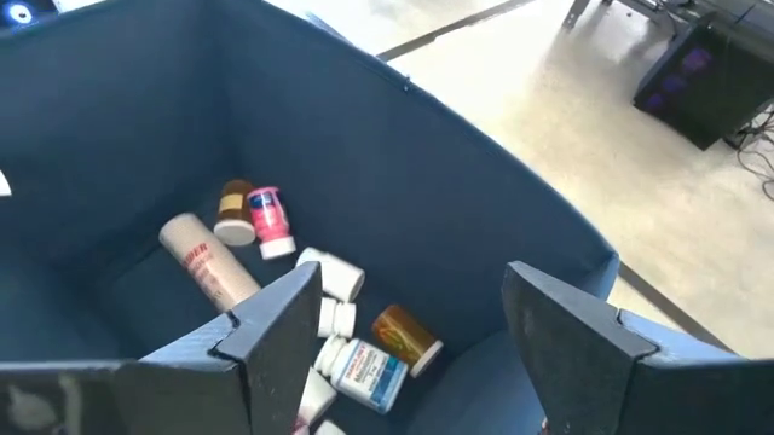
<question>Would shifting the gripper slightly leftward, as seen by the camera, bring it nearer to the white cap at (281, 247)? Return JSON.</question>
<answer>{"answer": "yes"}</answer>
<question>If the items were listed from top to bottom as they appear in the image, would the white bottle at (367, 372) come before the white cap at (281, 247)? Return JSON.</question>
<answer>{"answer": "no"}</answer>
